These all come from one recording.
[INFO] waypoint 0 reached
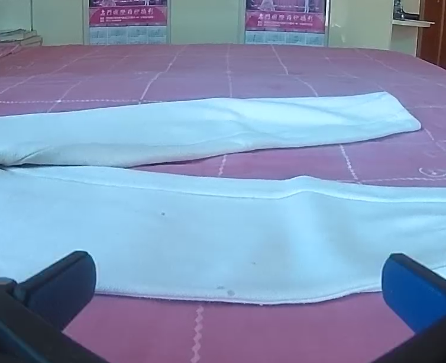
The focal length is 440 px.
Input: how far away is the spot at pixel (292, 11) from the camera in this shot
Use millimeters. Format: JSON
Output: {"value_mm": 2025}
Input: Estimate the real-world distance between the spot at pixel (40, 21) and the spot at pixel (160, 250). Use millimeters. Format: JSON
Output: {"value_mm": 2093}
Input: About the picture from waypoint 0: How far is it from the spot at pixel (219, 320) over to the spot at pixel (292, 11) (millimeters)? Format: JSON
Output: {"value_mm": 2011}
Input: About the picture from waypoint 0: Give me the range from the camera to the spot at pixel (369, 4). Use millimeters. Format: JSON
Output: {"value_mm": 2003}
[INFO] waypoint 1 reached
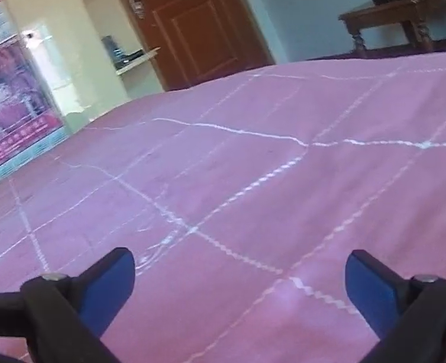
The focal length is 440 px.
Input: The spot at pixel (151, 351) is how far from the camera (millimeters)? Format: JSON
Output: {"value_mm": 233}
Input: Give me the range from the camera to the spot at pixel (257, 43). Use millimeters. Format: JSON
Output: {"value_mm": 3005}
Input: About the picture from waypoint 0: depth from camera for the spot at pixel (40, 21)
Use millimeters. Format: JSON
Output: {"value_mm": 2024}
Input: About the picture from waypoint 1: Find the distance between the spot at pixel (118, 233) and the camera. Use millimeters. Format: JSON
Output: {"value_mm": 424}
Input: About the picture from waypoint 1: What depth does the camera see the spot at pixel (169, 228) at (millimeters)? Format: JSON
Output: {"value_mm": 380}
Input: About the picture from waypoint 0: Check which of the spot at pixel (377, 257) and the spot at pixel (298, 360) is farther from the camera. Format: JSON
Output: {"value": "spot at pixel (377, 257)"}
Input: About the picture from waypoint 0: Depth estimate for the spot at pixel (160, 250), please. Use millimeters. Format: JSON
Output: {"value_mm": 339}
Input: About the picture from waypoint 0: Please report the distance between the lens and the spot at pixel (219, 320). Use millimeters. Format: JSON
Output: {"value_mm": 264}
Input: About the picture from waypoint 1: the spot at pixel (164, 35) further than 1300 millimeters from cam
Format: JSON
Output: {"value": true}
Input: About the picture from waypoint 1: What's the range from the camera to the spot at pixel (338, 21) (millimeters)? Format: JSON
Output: {"value_mm": 2523}
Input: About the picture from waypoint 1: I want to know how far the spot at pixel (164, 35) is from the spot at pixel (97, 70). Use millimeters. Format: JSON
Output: {"value_mm": 783}
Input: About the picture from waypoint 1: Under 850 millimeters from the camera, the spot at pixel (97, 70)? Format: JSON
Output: {"value": false}
